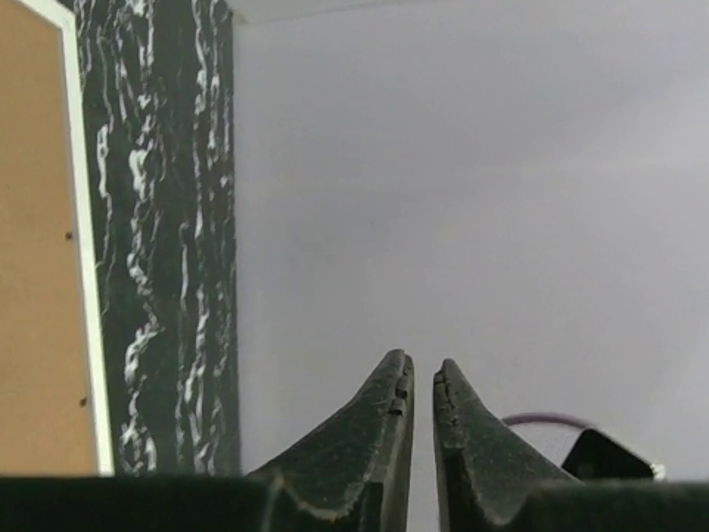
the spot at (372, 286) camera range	30.5 inches
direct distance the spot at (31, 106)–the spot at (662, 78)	27.2 inches
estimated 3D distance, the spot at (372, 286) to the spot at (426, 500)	10.1 inches
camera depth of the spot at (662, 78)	29.8 inches
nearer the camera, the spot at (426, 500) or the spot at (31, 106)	the spot at (31, 106)
